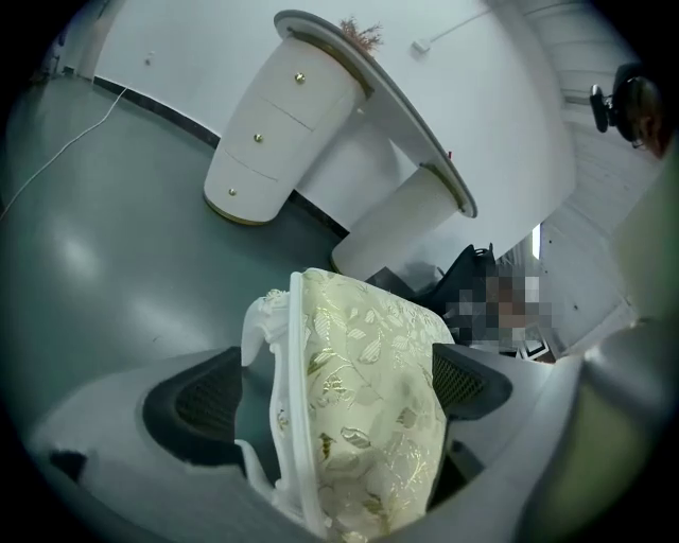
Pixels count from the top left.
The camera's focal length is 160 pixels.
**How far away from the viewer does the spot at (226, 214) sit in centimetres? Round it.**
Around 58 centimetres.

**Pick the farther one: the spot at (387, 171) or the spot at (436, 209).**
The spot at (387, 171).

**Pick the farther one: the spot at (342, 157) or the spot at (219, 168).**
The spot at (342, 157).

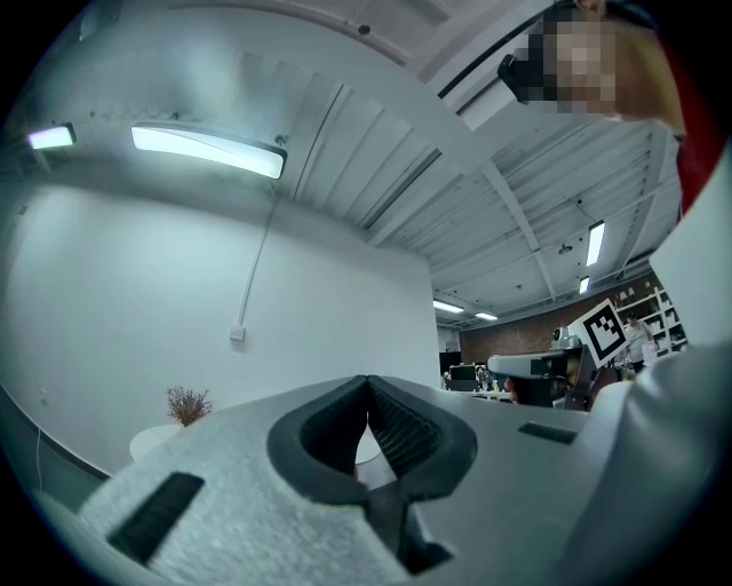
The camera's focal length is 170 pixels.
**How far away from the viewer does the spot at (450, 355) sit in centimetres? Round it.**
Around 502 centimetres.

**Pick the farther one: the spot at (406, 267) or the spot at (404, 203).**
The spot at (406, 267).

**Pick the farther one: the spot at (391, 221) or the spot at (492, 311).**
The spot at (492, 311).

